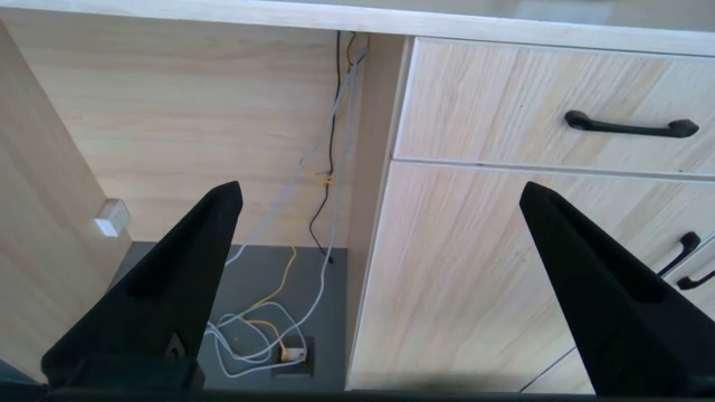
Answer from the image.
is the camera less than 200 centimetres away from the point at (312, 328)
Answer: Yes
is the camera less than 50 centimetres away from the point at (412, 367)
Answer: No
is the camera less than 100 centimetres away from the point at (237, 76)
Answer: Yes
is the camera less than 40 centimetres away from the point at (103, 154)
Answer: No
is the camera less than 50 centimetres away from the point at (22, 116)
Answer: No
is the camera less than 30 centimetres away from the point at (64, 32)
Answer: No
